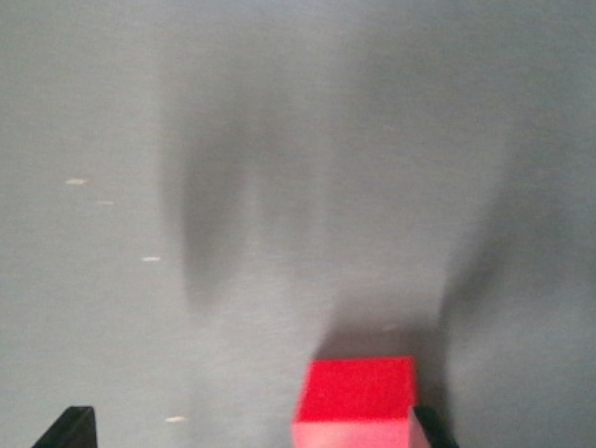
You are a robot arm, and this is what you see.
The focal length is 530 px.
Query: How far off is pixel 342,237 from whoever took this picture, in m? Answer in JSON.
Result: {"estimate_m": 0.170}
Query: Pixel 260,125 is how far from the camera, in m? Answer in JSON.
Result: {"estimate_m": 0.165}
Query: Report the depth value at pixel 305,230. I need it in m. Answer in JSON.
Result: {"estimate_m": 0.172}
Query: Distance from pixel 474,287 to pixel 305,230, in m? Answer in JSON.
Result: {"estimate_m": 0.056}
Query: Along the viewing direction, how far away is pixel 474,287, in m? Answer in JSON.
Result: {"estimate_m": 0.168}
Query: From the camera, how far is pixel 311,392, in m? Answer in JSON.
Result: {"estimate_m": 0.167}
Query: Determine whether pixel 8,146 is positioned at a distance of less than 0.1 meters from the camera. Answer in JSON.
Result: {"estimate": false}
Query: Give me the range from the camera to pixel 122,352. I need it in m. Answer in JSON.
Result: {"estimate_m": 0.197}
